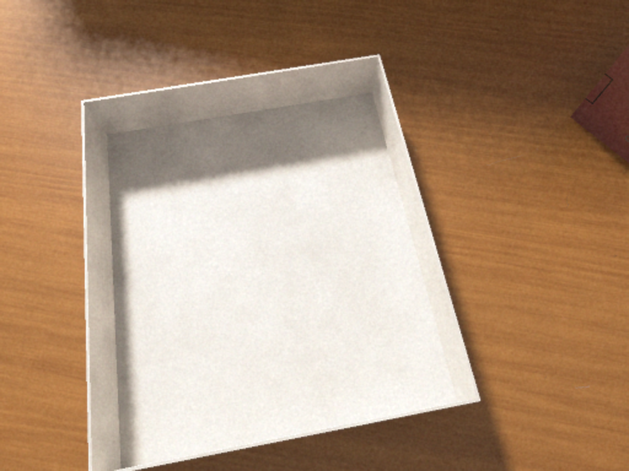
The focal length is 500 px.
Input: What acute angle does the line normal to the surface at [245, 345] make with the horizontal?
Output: roughly 90°
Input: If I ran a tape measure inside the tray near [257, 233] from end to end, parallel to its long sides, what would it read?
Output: roughly 27.8 cm
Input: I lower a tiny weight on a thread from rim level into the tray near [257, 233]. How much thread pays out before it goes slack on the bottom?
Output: roughly 4.8 cm
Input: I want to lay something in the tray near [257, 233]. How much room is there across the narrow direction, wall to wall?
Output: roughly 24.4 cm
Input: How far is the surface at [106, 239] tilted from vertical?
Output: roughly 2°
